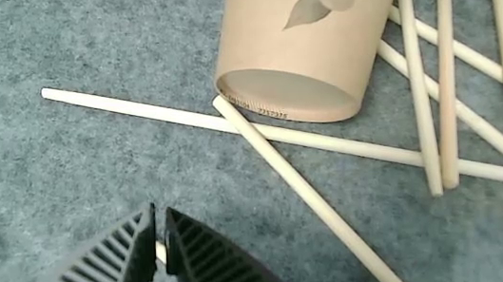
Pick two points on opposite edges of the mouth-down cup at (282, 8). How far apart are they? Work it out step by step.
Real size ≈ 5.2 cm
Opposite edges: (225, 1), (384, 23)
Apparent size = sqrt((384 - 225)^2 + (23 - 1)^2) = 161 px
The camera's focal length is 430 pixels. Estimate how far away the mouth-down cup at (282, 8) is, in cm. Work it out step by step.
Depth = focal length * real size / apparent size = 430 * 5.2 / 161 = 13.9 cm
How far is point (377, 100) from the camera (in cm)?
17.5
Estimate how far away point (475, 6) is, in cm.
19.0
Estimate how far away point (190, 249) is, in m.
0.107
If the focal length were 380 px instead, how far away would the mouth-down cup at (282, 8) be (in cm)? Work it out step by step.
Depth = focal length * real size / apparent size = 380 * 5.2 / 161 = 12.3 cm
